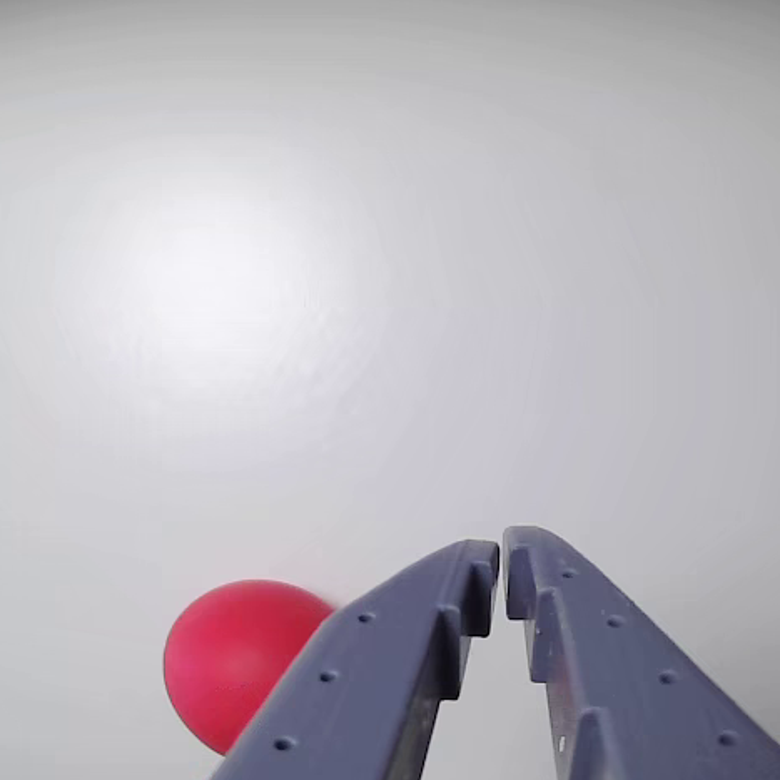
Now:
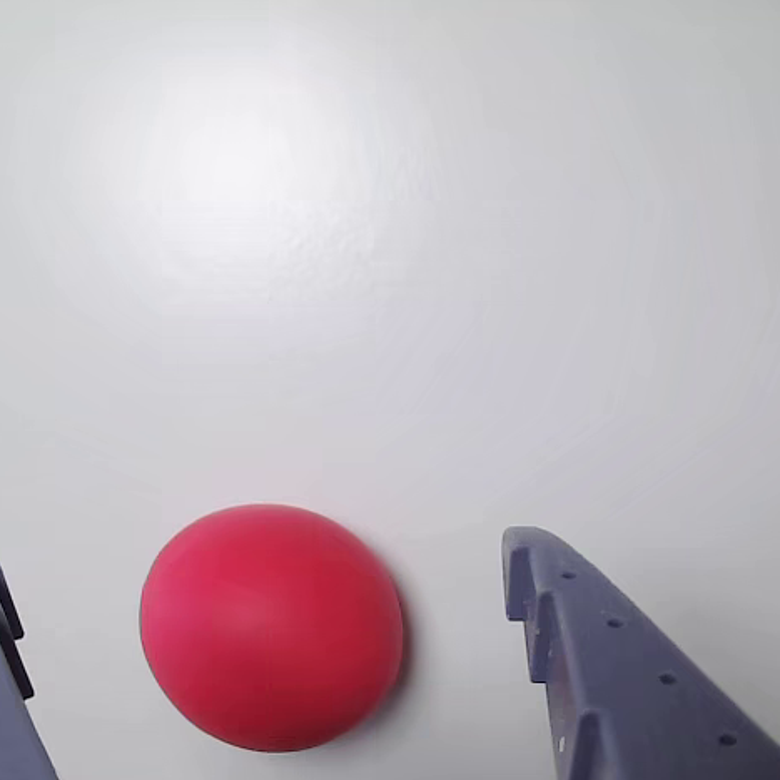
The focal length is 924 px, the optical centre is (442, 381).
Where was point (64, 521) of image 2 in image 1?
[96, 609]
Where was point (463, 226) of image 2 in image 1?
[388, 346]
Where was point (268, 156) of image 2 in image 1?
[228, 304]
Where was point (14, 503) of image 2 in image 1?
[54, 597]
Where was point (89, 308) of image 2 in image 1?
[100, 437]
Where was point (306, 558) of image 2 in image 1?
[286, 615]
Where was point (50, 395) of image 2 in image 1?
[76, 509]
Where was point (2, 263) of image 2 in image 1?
[24, 405]
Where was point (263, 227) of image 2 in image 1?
[230, 363]
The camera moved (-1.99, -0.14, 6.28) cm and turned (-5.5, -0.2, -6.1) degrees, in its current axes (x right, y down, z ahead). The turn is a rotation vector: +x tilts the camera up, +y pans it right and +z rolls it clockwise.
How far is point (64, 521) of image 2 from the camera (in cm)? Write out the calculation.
Same point in image 1: (96, 609)
Lens distortion: too large to triangulate
Estimated depth: about 24.1 cm
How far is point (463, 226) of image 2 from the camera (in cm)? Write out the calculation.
Same point in image 1: (388, 346)
Lens distortion: small
Corrected for the turn = (388, 346) rotated by (5.5, 0.2, 6.1) degrees = (400, 251)
Shift in x = 400 - 463 = -63 px
Pixels from centre = 400 - 442 = -42 px
Depth = (focal length * move right - pixels from centre * move ahead) / shift = (924 * (-1.99) - (-42) * 6.28) / (-63) = (-1838.76 - (-263.76)) / (-63) = -1575 / (-63) = 25.0 cm
